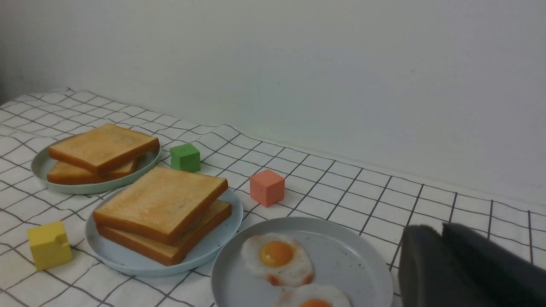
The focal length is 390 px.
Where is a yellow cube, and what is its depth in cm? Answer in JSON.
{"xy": [49, 245], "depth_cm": 41.4}
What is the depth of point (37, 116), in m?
0.78
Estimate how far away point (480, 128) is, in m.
0.55
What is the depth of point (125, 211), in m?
0.45
